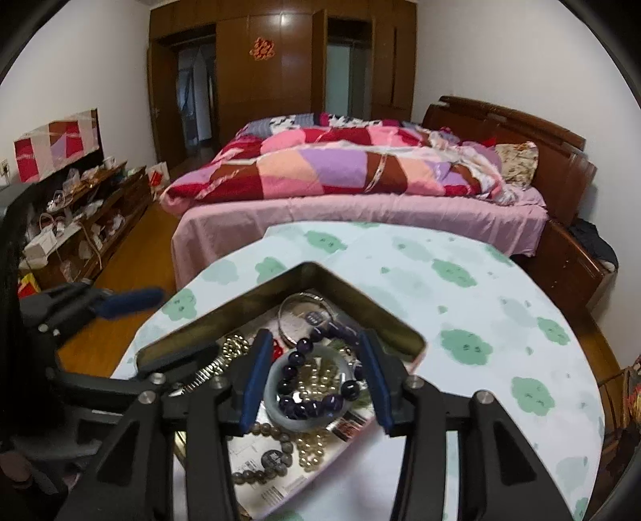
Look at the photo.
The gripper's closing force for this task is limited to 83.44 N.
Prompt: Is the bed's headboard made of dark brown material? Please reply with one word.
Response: Yes

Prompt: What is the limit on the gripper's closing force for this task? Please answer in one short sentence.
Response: The gripper's closing force is limited to 83.44 N.

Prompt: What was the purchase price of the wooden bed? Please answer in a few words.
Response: Cannot be determined from the photo.

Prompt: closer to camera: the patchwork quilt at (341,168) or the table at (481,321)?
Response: The table

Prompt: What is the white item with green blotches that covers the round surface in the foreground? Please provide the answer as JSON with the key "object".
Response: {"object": "tablecloth"}

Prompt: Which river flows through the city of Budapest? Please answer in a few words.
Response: The Danube River.

